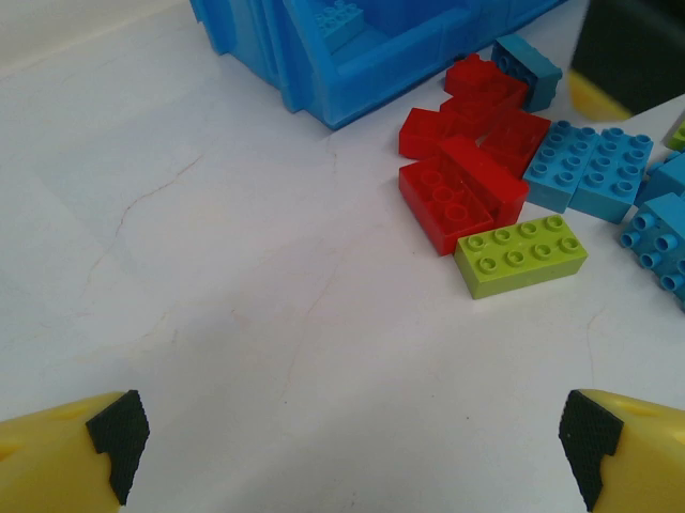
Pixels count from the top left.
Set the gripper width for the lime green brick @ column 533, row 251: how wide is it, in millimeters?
35 mm
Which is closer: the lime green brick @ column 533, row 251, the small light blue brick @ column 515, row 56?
the lime green brick
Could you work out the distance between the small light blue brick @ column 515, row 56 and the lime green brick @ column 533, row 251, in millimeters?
182 mm
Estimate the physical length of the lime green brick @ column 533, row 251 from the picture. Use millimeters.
66 mm
